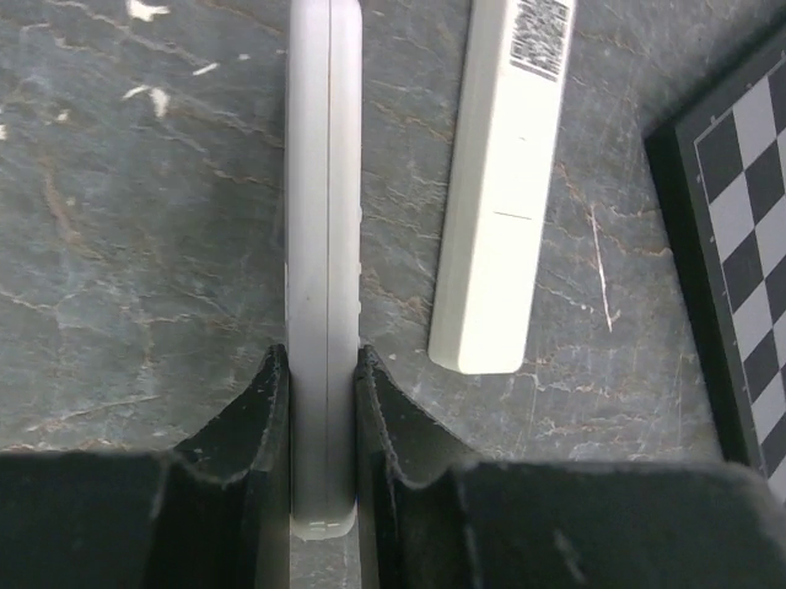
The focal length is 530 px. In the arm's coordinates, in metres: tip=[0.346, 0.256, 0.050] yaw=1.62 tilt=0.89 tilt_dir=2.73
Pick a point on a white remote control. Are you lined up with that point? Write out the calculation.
White remote control: at (322, 101)
Going straight down, the gripper lands at: (274, 334)
Error right in the picture ~ -0.013 m (measured in the arm's xy plane; from this camera angle, the point appears right of the landing spot)
Error up in the picture ~ 0.064 m
Picture right, in the arm's axes = (cos(yaw), sin(yaw)) = (cos(1.62), sin(1.62)) = (-0.049, 0.999)
Picture up, in the arm's axes = (-sin(yaw), cos(yaw)) = (-0.999, -0.049)
Move = error right * picture right + error up * picture up = -0.013 * (-0.049, 0.999) + 0.064 * (-0.999, -0.049) = (-0.063, -0.016) m
Target = tip + move = (0.346, 0.256) + (-0.063, -0.016) = (0.283, 0.240) m
Distance to move = sqrt((-0.063)**2 + (-0.016)**2) = 0.065 m
Lined up (within 0.02 m)? 0.065 >= 0.02, so no
